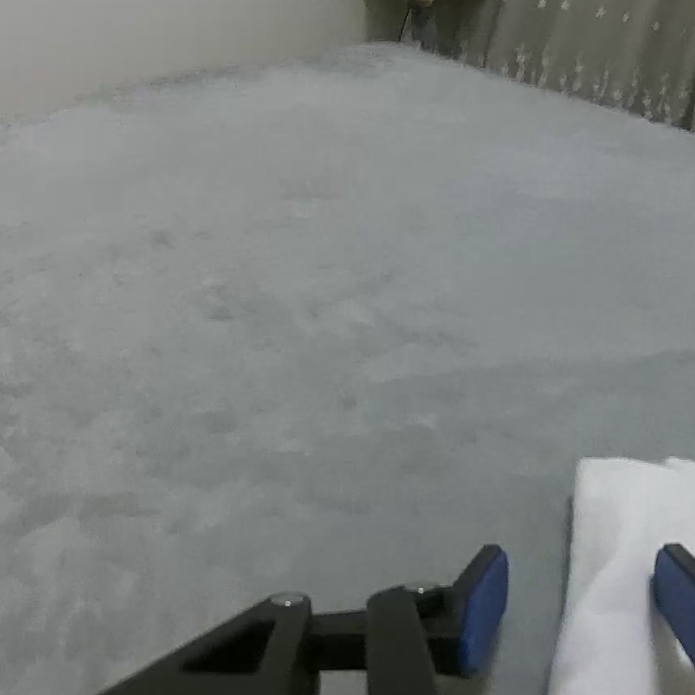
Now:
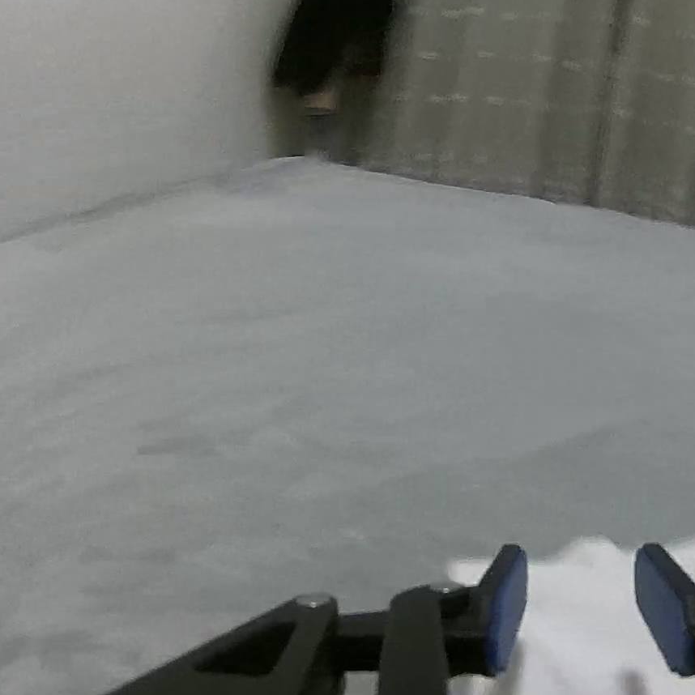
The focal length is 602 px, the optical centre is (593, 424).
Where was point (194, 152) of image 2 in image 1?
[287, 30]
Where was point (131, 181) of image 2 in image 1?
[219, 54]
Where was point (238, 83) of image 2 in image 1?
out of view
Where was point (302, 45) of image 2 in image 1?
out of view
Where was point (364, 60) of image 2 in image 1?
out of view
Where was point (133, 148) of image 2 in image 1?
[224, 22]
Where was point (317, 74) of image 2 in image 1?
out of view
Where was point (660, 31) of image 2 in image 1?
out of view
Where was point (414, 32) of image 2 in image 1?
out of view
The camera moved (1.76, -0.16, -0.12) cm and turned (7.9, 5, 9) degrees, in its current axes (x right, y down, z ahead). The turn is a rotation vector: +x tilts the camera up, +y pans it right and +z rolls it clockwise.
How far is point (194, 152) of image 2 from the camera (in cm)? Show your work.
Match in image 1: (287, 30)
Lens distortion: too large to triangulate
Estimated depth ≈ 161.4 cm
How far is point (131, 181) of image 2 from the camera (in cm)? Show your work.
Match in image 1: (219, 54)
Lens distortion: too large to triangulate
Estimated depth ≈ 136.5 cm
